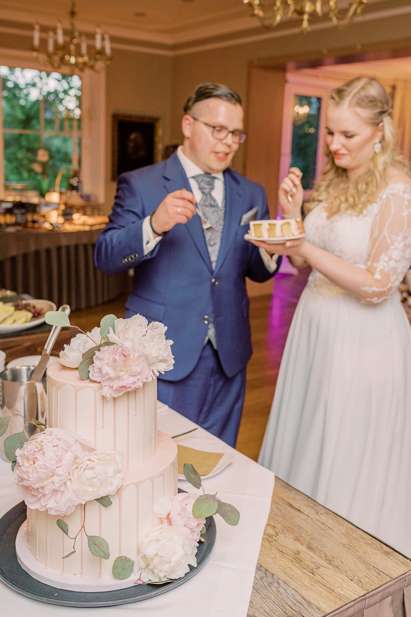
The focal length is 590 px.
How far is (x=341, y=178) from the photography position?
8.13 feet

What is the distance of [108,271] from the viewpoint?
7.39 ft

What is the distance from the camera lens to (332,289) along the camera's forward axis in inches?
95.8

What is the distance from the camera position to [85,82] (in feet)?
27.9

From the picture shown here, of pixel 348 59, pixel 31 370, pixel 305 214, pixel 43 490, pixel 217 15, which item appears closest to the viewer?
pixel 43 490

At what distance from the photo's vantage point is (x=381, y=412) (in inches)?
91.2

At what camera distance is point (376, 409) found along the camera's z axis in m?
2.32

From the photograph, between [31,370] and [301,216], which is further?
[301,216]

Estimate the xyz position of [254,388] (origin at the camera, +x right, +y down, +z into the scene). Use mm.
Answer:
(374, 606, 4453)

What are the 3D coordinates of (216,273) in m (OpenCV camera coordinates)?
(0.04, -0.13, 2.23)

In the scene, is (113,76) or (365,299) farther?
(113,76)

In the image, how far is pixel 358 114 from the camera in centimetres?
218

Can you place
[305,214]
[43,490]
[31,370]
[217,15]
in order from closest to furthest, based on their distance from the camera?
[43,490] < [31,370] < [305,214] < [217,15]

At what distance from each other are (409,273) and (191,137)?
1157mm

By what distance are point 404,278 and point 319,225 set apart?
0.63 metres

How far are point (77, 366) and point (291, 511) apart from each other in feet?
1.92

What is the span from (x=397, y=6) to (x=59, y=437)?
5940 millimetres

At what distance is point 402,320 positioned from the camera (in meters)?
2.38

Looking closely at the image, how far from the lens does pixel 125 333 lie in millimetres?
958

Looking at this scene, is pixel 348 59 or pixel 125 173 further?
pixel 348 59

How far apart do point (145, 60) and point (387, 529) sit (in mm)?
8107

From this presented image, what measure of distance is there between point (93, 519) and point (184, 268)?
1358 millimetres

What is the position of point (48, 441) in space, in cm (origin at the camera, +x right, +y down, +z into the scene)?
(-23, 20, 88)
